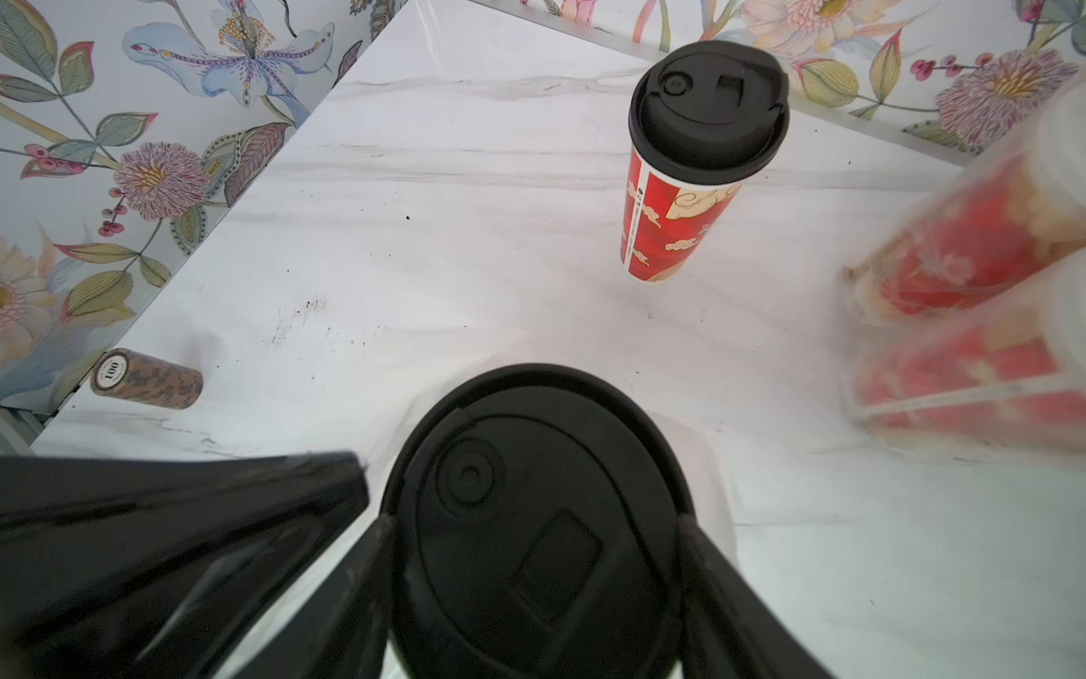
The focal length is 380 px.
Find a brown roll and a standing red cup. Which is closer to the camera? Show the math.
Brown roll: at (148, 380), depth: about 34.2 cm
Standing red cup: at (670, 230), depth: about 27.2 cm
Depths: 27.2 < 34.2
Closer to the camera: standing red cup
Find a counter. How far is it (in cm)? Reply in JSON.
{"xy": [412, 236], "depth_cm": 41.7}
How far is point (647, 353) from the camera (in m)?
0.352
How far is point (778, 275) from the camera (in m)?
0.362
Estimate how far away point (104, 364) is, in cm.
33.1
